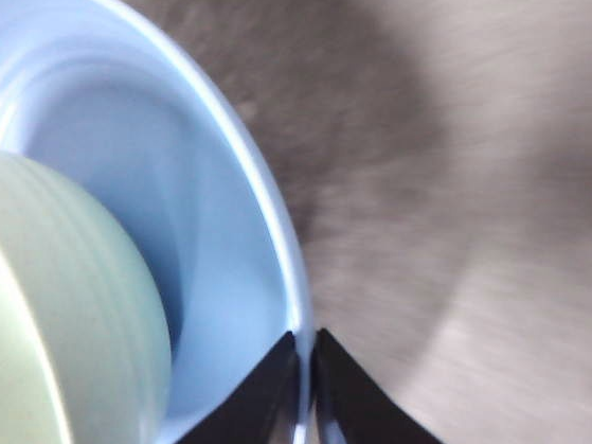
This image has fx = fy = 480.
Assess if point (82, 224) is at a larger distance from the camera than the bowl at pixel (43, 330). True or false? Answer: True
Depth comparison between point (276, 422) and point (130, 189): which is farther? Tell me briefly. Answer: Point (130, 189) lies farther out.
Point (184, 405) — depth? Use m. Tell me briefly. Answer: The depth is 0.167 m.
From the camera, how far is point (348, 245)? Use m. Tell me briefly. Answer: About 0.168 m.
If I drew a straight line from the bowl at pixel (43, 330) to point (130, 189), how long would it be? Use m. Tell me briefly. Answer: About 0.067 m apart.
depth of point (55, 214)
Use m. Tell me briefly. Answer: 0.122 m.
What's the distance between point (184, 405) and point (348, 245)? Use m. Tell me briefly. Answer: 0.080 m
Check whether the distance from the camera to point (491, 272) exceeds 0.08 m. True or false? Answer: True
